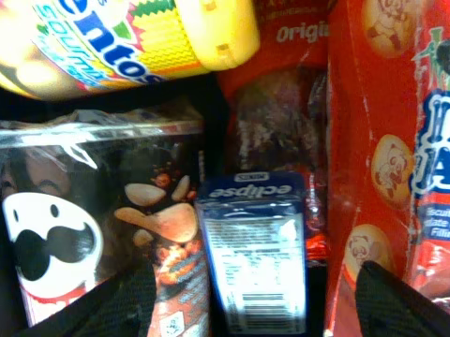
how much sideways and how much vertical for the gripper to target the Hello Panda box near [440, 197] -> Slide 5.1 centimetres right and 2.9 centimetres up.
